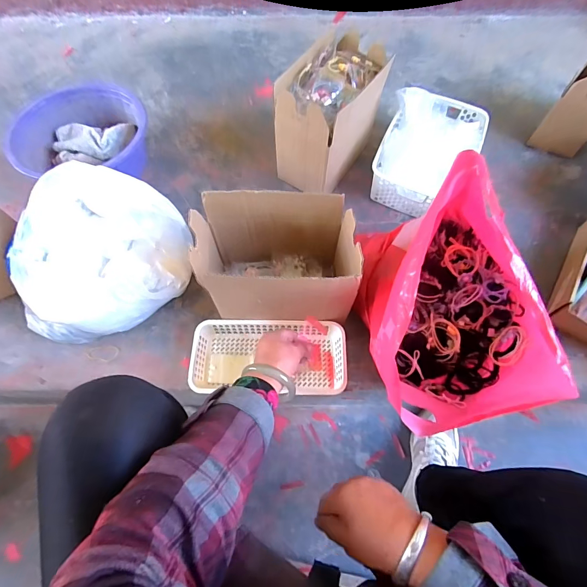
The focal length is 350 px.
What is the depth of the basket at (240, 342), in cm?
62.6
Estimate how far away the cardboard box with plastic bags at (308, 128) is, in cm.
75.9
